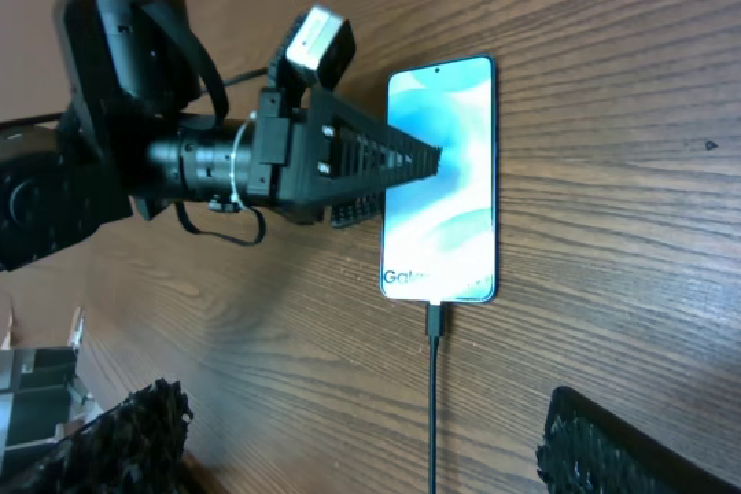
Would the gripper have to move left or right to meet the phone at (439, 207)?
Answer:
Going by the photo, right.
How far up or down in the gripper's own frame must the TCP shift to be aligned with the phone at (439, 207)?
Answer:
It's 3.0 cm down in the gripper's frame.
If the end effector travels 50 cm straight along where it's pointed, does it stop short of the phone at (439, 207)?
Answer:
no
